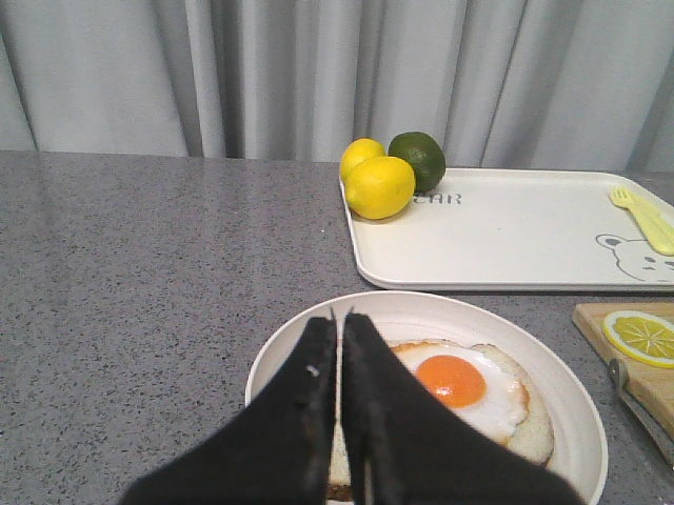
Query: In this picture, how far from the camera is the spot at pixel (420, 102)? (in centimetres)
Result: ~68.4 centimetres
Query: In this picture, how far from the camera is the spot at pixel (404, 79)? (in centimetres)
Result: ~67.8 centimetres
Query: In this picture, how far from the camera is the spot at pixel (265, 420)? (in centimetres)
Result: ~7.4 centimetres
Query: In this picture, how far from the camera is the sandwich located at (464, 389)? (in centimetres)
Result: ~30.4 centimetres
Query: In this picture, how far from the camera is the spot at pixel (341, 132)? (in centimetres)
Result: ~70.1 centimetres
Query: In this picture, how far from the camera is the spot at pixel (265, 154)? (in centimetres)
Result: ~73.2 centimetres
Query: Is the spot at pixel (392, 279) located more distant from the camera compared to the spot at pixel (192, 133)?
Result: no
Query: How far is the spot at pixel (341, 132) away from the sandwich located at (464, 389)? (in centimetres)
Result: ~46.2 centimetres
